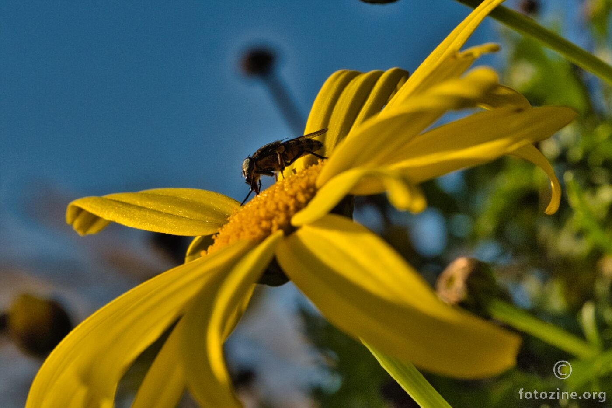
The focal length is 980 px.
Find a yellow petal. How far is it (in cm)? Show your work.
Location: (390, 301)
Opposite edges: (287, 239), (502, 371)
Size in the image = √((502 − 287)² + (371 − 239)²) = 252 px
Actual size ≈ 2.1 cm
Distance = focal length × actual size ÷ size in the image = 980 × 2.1 ÷ 252 = 8.2 cm
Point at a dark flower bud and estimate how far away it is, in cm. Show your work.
Location: (36, 324)
Opposite edges: (8, 312), (65, 336)
Size in the image = √((65 − 8)² + (336 − 312)²) = 62 px
Actual size ≈ 1.2 cm
Distance = focal length × actual size ÷ size in the image = 980 × 1.2 ÷ 62 = 19.0 cm
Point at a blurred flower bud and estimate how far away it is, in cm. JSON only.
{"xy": [466, 283], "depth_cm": 14.7}
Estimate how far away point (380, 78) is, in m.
0.119
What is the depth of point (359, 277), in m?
0.086
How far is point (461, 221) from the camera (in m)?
0.243
